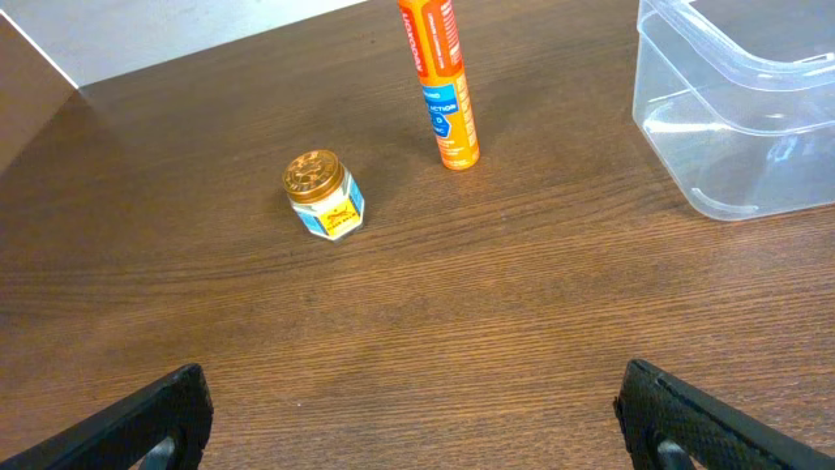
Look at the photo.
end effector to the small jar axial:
17.8 centimeters
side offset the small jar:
6.1 centimeters left
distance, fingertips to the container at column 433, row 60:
19.8 centimeters
